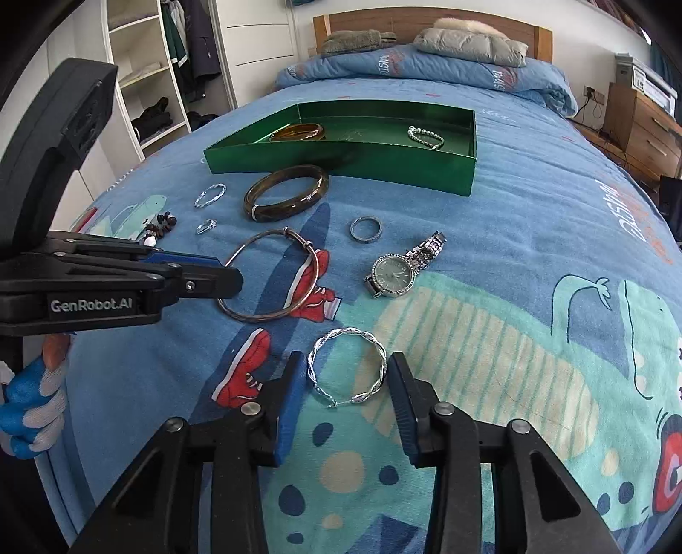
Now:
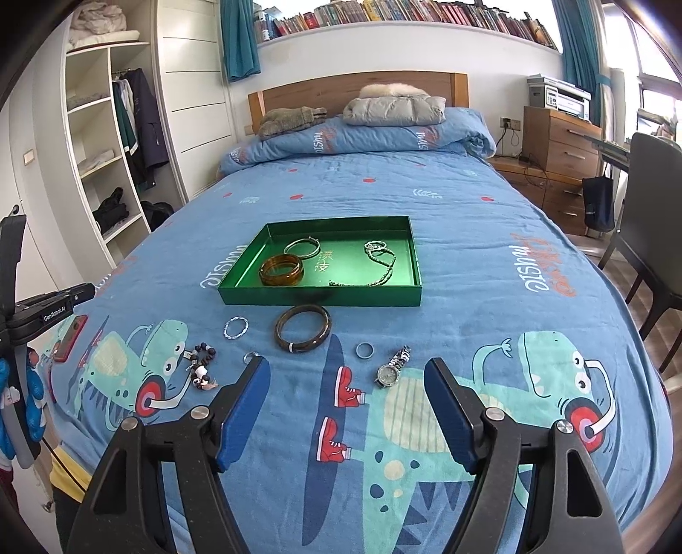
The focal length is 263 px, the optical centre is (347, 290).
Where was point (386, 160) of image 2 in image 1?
[456, 88]
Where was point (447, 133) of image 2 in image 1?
[526, 79]
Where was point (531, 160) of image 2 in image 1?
[611, 138]
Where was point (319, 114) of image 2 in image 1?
[387, 38]
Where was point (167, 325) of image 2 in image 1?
[150, 200]
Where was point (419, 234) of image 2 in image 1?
[483, 134]
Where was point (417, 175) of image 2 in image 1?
[489, 103]
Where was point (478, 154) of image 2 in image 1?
[557, 110]
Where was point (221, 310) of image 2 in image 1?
[206, 179]
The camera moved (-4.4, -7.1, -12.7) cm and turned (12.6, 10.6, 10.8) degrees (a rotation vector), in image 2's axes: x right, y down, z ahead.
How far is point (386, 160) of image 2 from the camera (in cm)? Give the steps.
Same point in image 1: (456, 88)
Lens distortion: too large to triangulate
Estimated depth ≈ 107.9 cm
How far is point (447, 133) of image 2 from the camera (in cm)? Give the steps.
Same point in image 1: (526, 79)
Lens distortion: too large to triangulate
Estimated depth ≈ 111.2 cm
